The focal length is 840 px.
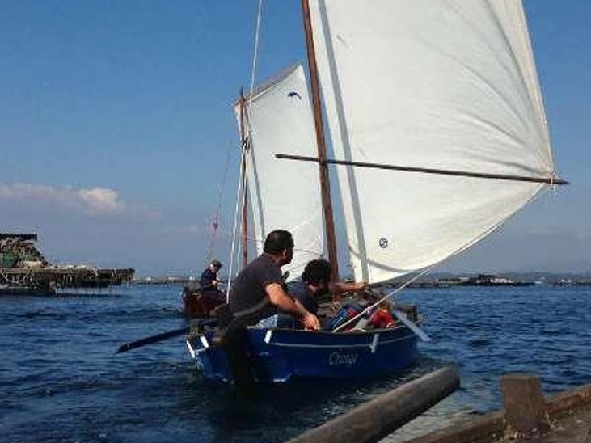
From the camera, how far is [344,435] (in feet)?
14.3

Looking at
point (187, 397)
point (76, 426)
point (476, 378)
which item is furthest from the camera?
point (476, 378)

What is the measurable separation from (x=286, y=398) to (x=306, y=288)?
7.45 feet

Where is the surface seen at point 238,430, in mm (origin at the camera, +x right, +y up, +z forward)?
(-739, -2745, 11112)

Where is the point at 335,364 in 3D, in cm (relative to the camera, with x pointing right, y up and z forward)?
(70, -251, 1480)

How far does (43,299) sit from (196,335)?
58044 mm

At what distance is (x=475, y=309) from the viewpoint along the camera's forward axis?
57959 millimetres

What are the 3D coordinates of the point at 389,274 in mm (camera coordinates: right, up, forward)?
(1931, -1088, 17239)

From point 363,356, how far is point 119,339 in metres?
14.7

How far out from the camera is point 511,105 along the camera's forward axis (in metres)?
15.9

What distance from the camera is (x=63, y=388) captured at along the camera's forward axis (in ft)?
52.1

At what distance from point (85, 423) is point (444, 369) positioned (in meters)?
7.55

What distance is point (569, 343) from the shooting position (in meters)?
26.5

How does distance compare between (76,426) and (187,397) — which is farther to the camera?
(187,397)

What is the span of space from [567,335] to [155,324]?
1830 cm

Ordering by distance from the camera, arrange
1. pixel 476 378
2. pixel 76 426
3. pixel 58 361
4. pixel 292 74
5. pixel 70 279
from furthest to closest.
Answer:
pixel 70 279 > pixel 292 74 > pixel 58 361 > pixel 476 378 > pixel 76 426

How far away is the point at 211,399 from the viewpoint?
13660 mm

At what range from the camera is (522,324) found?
38.1m

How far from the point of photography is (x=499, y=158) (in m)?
16.0

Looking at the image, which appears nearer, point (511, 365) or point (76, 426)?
point (76, 426)

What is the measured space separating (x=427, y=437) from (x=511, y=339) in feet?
79.9

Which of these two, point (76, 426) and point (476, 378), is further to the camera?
point (476, 378)

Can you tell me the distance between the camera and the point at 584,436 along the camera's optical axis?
523cm
